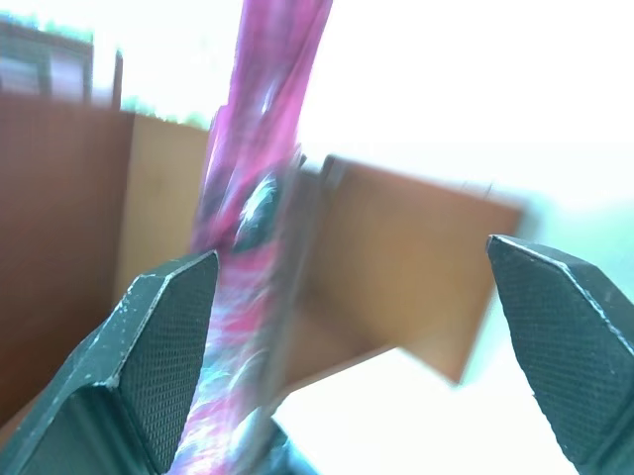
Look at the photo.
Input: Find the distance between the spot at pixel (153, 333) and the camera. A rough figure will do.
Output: About 3 inches
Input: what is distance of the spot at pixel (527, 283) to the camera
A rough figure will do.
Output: About 3 inches
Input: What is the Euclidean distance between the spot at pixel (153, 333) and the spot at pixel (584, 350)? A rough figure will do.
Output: About 3 inches
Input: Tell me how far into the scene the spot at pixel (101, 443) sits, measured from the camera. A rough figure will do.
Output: About 2 inches
